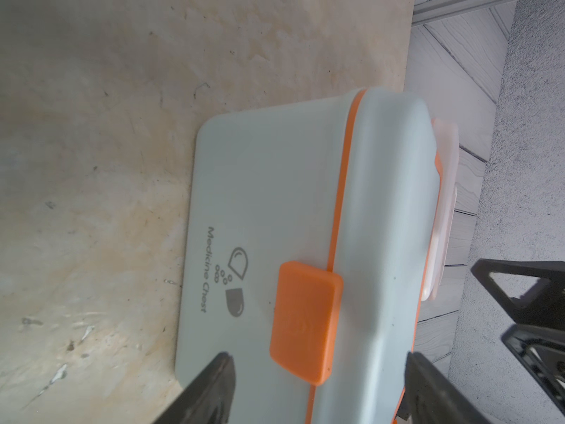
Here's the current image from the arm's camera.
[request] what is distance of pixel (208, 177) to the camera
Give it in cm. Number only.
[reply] 17.3
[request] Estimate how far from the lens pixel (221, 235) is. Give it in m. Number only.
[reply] 0.162
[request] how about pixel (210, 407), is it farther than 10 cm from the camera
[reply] no
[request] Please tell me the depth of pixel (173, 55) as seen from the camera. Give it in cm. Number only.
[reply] 17.1
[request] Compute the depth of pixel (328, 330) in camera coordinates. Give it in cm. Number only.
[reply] 10.3
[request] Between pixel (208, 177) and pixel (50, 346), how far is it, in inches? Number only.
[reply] 4.8
